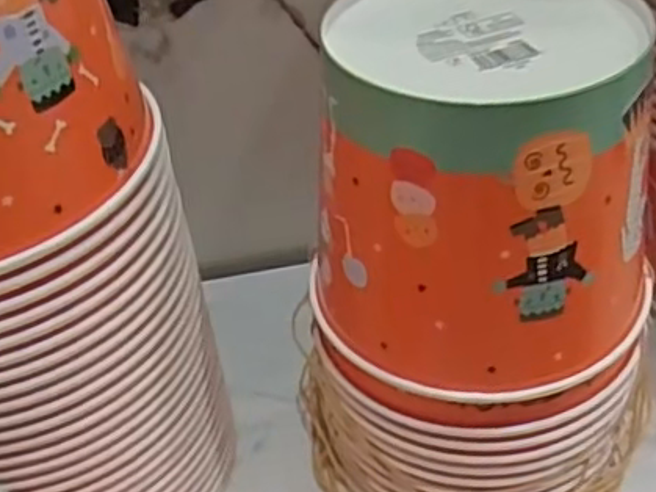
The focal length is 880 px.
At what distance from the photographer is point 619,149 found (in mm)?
330

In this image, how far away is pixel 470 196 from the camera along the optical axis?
1.053 ft

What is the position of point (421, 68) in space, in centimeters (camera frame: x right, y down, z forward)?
(3.7, -6.9, 34.2)

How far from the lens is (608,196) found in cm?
33.5

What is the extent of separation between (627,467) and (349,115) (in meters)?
0.247

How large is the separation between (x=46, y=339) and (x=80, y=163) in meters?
0.081

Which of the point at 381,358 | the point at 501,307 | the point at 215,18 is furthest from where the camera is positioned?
the point at 215,18

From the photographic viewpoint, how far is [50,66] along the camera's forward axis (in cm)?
30.0

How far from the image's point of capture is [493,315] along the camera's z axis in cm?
34.8

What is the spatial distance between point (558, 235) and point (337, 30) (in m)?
0.124

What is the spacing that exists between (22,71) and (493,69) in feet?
0.559

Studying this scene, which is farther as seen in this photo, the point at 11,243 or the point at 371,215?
the point at 371,215

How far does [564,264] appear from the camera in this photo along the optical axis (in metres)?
0.340

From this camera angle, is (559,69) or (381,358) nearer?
(559,69)

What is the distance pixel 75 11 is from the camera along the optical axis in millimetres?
310

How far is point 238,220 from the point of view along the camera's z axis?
557 millimetres

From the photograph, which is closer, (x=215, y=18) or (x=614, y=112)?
(x=614, y=112)

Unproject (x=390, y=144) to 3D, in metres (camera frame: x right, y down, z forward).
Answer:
(0.023, -0.037, 0.325)

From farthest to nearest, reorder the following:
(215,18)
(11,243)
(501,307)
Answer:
1. (215,18)
2. (501,307)
3. (11,243)

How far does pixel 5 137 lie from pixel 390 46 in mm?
152

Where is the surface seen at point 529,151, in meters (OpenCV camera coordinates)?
(0.072, -0.034, 0.311)

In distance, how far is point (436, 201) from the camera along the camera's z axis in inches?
12.85

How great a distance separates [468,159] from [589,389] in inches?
5.56
